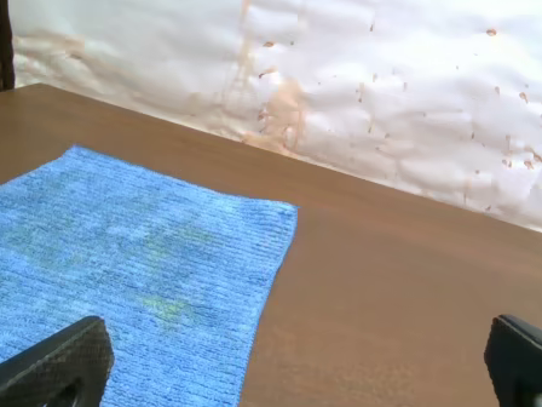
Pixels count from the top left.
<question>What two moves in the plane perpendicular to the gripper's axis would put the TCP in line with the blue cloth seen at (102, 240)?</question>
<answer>18.7 cm to the left, 12.4 cm down</answer>
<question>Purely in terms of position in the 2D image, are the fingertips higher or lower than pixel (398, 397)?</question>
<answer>higher</answer>
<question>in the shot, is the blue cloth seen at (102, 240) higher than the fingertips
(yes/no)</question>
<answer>yes</answer>
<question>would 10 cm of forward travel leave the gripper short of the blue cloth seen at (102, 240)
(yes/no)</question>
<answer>yes</answer>
